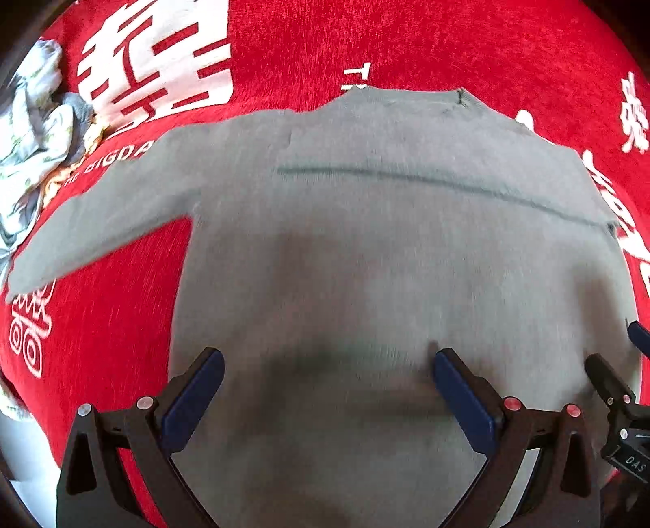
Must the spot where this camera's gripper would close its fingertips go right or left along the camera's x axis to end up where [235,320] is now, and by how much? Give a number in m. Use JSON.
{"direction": "left", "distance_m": 0.046}

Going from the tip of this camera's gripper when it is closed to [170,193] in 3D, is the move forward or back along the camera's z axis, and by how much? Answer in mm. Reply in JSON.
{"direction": "forward", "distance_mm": 26}

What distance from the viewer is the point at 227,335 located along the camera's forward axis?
0.116 meters

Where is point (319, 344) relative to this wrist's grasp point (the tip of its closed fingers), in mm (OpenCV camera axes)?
(-3, -4, -19)

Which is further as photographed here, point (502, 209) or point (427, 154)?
point (427, 154)

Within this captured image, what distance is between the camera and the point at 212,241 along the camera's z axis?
13.9 cm

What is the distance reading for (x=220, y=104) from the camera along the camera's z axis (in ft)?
0.894

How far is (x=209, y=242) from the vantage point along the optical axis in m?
0.139

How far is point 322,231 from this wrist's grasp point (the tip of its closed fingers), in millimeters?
60

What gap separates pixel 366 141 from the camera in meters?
0.178

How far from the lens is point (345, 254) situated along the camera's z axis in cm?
13.0

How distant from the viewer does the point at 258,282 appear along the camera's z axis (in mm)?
128

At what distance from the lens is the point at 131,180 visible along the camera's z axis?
17.1cm

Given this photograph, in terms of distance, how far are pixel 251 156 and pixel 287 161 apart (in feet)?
0.114

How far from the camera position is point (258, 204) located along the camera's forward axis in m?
0.149

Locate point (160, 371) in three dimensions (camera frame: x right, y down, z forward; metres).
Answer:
(-0.098, 0.056, 0.117)

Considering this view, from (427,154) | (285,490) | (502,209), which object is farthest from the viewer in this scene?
(427,154)

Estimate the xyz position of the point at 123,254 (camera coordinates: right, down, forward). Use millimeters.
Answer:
(-157, -18, 146)

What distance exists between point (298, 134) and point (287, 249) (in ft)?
0.418

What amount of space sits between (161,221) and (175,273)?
0.049 meters

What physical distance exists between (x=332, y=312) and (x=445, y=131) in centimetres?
19.5

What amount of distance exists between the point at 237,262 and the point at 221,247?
0.053 ft

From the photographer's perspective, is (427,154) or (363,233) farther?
(427,154)

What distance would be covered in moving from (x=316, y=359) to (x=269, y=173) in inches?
5.09

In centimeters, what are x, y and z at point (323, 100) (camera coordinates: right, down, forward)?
(-0.5, -22.6, 26.4)

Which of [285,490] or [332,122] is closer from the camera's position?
[285,490]

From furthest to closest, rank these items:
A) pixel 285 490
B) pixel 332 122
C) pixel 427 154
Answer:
pixel 332 122
pixel 427 154
pixel 285 490
